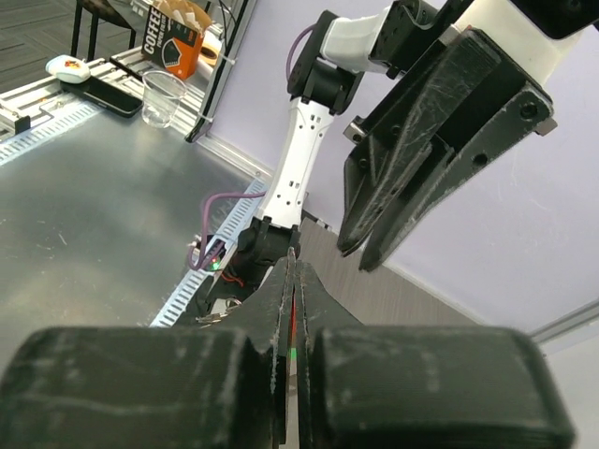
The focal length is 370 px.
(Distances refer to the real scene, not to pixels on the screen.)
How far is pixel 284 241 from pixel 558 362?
0.80 metres

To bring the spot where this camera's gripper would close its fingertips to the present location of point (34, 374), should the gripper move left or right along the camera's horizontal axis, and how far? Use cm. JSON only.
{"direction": "left", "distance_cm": 2.0}

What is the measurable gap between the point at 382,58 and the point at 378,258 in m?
0.22

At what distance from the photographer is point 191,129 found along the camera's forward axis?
0.85 metres

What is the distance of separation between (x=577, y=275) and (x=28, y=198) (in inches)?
43.33

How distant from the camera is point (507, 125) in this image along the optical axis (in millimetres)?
184

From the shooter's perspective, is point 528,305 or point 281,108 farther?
point 528,305

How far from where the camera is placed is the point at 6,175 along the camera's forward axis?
0.56 m

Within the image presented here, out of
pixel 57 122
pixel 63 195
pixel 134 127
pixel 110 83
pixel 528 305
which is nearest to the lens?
pixel 63 195

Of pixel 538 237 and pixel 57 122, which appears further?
pixel 538 237

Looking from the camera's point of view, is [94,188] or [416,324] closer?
[94,188]

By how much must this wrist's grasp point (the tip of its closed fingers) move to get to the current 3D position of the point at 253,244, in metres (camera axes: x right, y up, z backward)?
(-0.069, -0.013, -0.404)

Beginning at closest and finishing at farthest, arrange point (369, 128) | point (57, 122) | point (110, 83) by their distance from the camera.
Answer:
1. point (369, 128)
2. point (57, 122)
3. point (110, 83)

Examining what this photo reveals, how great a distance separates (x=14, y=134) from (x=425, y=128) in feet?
2.32

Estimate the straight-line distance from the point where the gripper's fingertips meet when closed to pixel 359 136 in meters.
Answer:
0.11

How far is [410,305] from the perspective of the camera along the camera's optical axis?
2.705 ft

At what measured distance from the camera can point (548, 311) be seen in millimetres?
914

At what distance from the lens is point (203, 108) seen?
31.88 inches

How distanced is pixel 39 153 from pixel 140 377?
2.428ft

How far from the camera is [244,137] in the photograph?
0.84 meters

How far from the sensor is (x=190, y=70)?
97.0cm

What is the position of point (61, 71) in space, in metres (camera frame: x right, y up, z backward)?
(-0.474, 0.302, -0.717)

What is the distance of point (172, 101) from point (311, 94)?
1.304 ft

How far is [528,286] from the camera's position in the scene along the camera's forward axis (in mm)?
889

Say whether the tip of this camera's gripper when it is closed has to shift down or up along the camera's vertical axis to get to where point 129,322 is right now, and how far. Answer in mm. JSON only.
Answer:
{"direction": "down", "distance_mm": 120}

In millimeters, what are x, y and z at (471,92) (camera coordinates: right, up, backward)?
(86, 67, -183)

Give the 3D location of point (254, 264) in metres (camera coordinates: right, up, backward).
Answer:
(-0.076, -0.065, -0.593)
